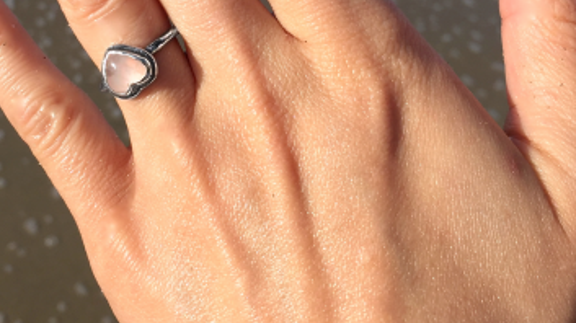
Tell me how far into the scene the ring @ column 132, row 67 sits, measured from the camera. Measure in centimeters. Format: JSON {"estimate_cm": 22.7}
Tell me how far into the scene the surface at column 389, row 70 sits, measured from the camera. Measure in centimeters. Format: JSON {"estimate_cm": 22.6}
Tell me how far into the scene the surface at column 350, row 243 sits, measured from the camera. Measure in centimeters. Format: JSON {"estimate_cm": 21.5}
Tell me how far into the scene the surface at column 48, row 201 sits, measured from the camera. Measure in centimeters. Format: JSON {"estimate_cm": 29.2}
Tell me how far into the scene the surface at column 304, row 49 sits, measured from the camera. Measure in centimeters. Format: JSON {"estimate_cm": 22.9}
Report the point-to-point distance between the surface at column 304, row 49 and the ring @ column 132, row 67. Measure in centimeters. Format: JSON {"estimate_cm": 3.5}
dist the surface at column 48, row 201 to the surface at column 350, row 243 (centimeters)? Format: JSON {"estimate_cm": 10.5}
